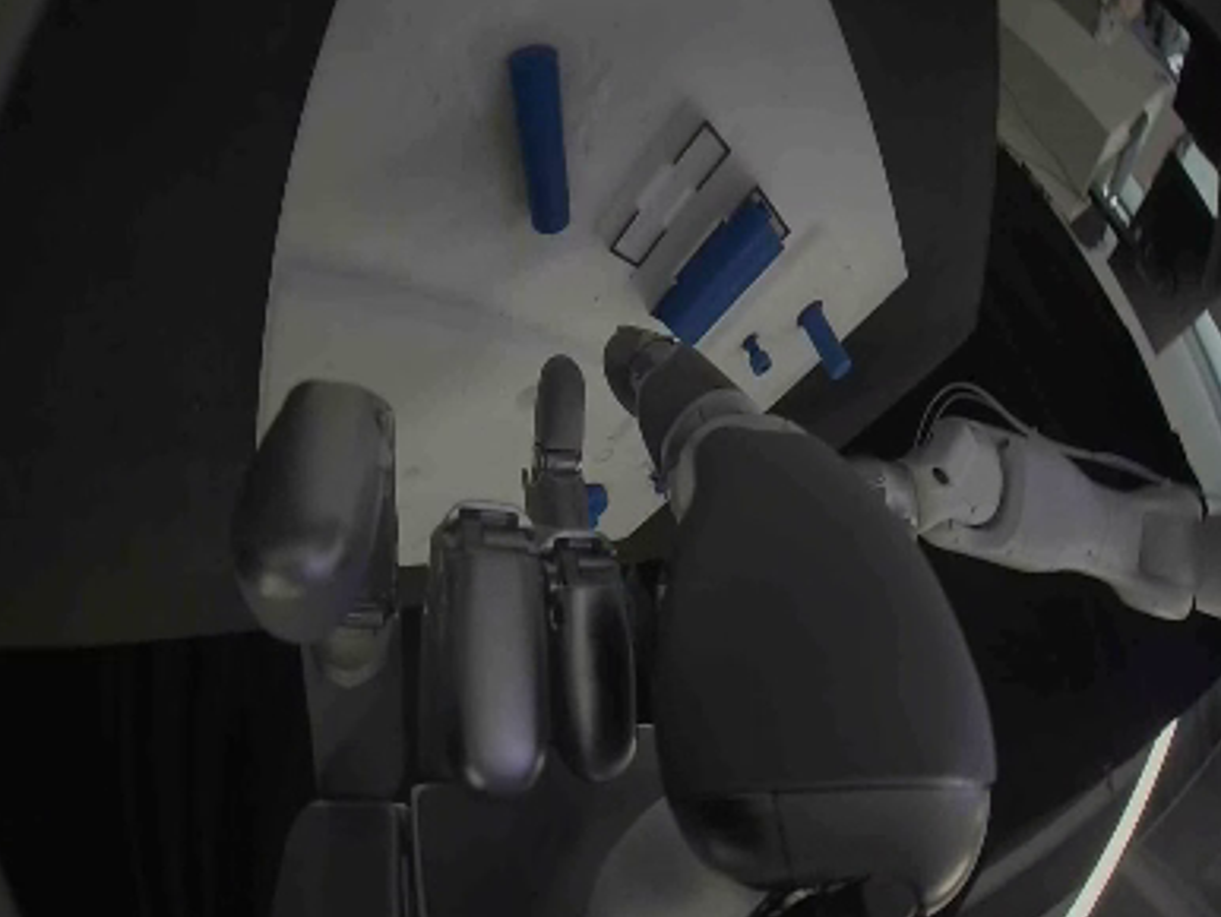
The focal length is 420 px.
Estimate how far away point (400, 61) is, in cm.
8.7
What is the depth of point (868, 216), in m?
0.230
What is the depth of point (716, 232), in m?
0.173
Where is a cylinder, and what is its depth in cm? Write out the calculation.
Position in the image: (539, 137)
Edge pixels: (530, 45), (553, 233)
Size in pixels = sqrt((553 - 530)^2 + (233 - 45)^2) = 189 px
Physical size ≈ 5.4 cm
Depth = focal length * physical size / size in pixels = 420 * 5.4 / 189 = 12.0 cm
